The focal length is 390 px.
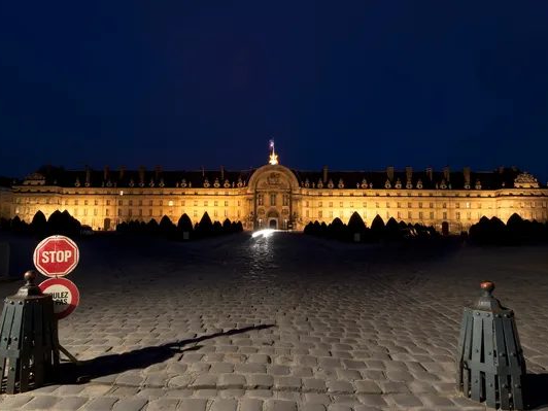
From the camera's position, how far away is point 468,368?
13.9ft

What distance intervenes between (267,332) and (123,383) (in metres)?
2.82

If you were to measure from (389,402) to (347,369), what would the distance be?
96cm

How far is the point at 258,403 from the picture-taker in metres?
4.05

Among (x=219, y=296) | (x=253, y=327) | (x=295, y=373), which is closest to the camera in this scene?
(x=295, y=373)

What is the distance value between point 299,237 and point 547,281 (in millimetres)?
38460

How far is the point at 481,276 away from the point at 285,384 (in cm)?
1194

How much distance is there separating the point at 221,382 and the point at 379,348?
2.63 metres

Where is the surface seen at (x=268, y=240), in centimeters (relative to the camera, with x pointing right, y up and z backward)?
(-63, -377, -4197)

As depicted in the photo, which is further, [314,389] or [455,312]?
[455,312]

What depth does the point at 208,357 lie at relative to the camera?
5.38m

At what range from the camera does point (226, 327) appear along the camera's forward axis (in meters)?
7.07

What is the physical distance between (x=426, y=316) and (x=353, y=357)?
3.32m

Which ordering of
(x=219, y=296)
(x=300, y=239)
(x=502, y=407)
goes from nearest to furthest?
(x=502, y=407), (x=219, y=296), (x=300, y=239)

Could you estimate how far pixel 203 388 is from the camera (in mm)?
4366

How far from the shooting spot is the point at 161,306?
882 cm

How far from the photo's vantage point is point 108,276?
13.4m

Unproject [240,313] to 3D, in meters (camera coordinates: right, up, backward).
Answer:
(-0.71, -2.27, -8.21)

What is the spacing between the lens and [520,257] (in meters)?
21.5

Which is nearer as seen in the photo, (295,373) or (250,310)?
(295,373)

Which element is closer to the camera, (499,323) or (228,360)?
(499,323)

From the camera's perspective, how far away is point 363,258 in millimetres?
22358

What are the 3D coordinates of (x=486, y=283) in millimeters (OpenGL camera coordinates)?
(2224, -823, -4186)
